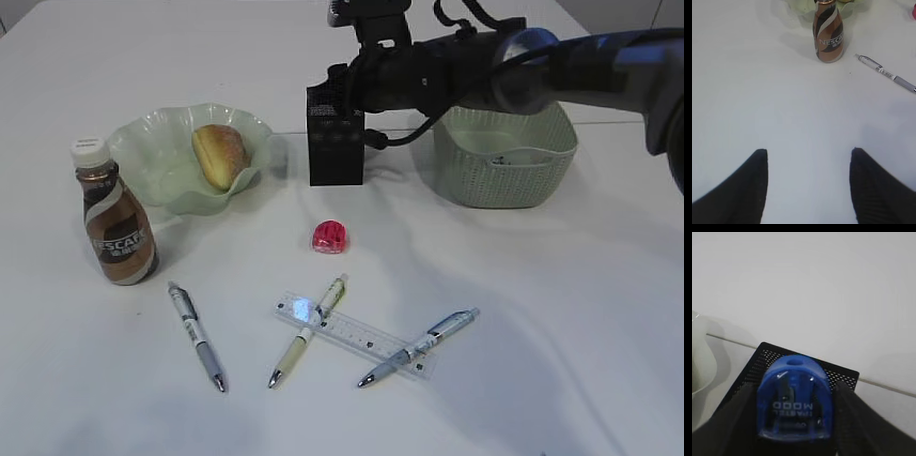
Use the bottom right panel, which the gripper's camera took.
| the blue pencil sharpener seen at (x=794, y=399)_width | 3.4 cm |
